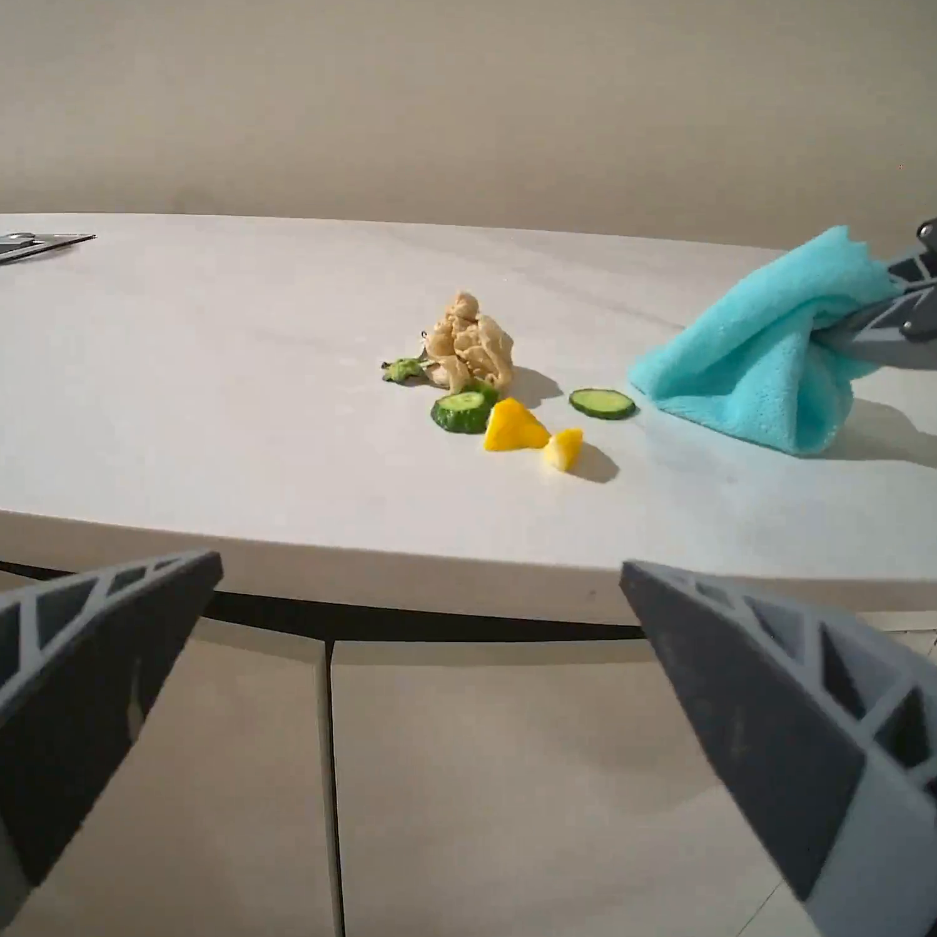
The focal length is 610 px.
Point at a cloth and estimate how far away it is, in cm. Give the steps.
Position in the image: (749, 356)
Edge pixels: (702, 425), (895, 277)
Apparent span = √((895 - 702)² + (425 - 277)²) = 243 px
True span ≈ 9.8 cm
Depth = focal length · true span / apparent span = 610 · 9.8 / 243 = 24.6 cm
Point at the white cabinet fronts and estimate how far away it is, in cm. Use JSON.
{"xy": [492, 772], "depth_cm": 17.8}
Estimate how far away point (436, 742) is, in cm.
17.7
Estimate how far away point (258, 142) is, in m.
1.057
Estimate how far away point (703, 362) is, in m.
0.269
